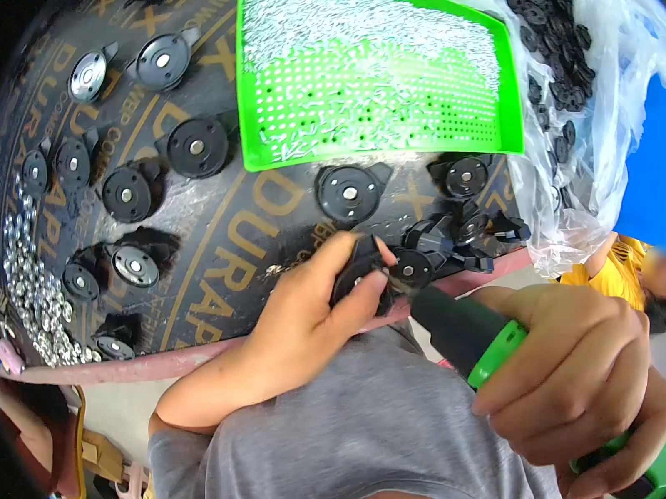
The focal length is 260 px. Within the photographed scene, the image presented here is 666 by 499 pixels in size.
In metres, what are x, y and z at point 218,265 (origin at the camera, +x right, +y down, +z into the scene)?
(-0.090, 0.012, 0.188)

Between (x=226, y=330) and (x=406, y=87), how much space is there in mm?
254

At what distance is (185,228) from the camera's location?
0.565 feet

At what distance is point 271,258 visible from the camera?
19.9 cm

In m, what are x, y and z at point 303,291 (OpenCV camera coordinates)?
(-0.017, 0.024, 0.148)

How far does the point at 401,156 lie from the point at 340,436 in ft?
0.751

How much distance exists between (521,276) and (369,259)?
254mm

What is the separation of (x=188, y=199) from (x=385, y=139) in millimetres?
154

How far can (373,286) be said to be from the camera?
0.161m

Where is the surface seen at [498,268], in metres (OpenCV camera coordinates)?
(0.202, 0.023, 0.267)

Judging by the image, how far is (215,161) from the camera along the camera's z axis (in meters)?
0.152

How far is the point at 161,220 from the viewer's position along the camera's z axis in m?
0.164

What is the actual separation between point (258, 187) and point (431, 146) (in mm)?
143

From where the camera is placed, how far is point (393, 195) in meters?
0.208

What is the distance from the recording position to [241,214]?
0.183 m

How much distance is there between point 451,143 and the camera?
195 millimetres

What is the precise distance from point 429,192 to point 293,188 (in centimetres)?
12.1

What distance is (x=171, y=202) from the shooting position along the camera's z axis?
16.3cm
